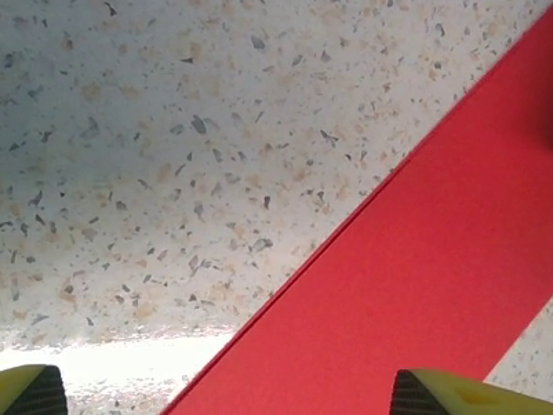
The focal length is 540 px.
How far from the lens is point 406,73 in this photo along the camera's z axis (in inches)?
6.50

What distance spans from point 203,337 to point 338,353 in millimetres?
49

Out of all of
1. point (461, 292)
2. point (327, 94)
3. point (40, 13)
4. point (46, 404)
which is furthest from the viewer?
point (461, 292)

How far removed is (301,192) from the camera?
15.4 centimetres

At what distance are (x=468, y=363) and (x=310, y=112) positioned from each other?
119 mm

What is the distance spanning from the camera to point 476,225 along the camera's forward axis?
0.640 feet

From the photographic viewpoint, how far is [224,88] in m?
0.135

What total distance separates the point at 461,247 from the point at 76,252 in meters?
0.131

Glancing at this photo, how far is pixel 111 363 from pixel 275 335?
0.049 m

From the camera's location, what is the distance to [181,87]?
0.129 m

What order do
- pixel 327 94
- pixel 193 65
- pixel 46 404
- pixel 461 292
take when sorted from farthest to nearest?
pixel 461 292 > pixel 327 94 > pixel 193 65 > pixel 46 404

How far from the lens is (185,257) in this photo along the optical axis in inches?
5.49

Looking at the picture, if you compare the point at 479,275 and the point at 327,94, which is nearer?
the point at 327,94

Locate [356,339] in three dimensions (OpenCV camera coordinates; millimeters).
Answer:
(25, 42, 176)

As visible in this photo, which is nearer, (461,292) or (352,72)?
(352,72)

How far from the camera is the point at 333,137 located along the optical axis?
0.156 m

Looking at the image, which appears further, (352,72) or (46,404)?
(352,72)

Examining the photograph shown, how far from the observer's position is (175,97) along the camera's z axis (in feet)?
0.424

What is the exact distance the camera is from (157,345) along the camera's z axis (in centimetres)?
14.0

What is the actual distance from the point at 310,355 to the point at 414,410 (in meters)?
0.080

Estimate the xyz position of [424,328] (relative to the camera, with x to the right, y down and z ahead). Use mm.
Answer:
(50, 42, 192)

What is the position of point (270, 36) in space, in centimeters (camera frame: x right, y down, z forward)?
(-0.2, -4.5, 13.9)

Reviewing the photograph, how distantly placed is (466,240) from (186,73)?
4.62 inches
